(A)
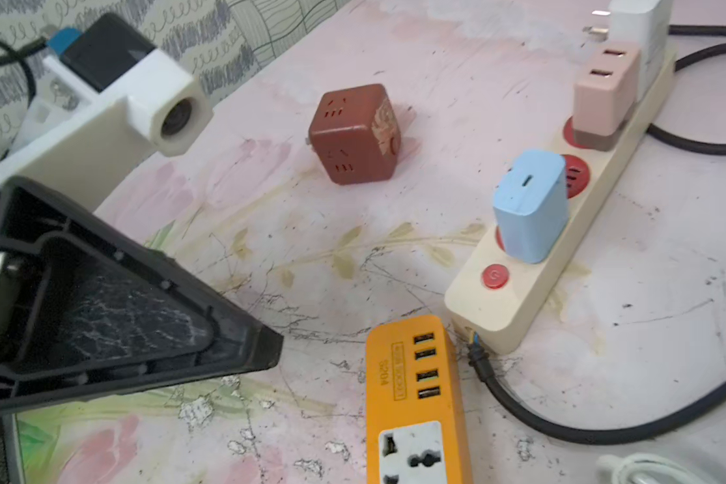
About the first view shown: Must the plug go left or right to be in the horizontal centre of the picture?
left
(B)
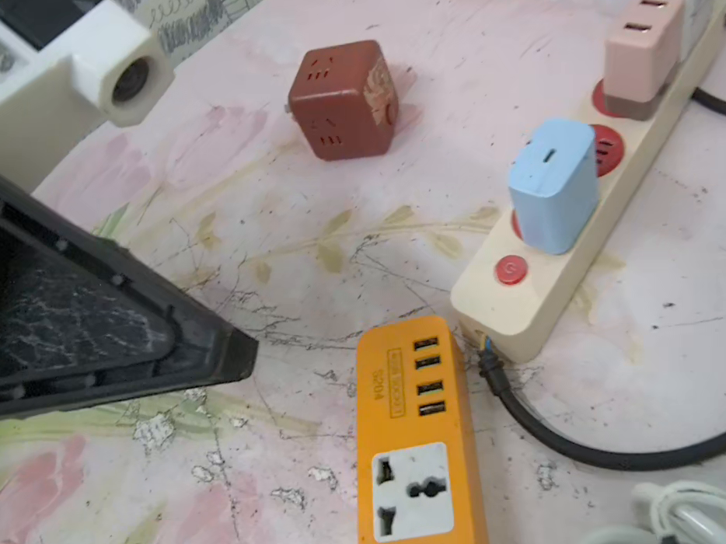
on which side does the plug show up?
right
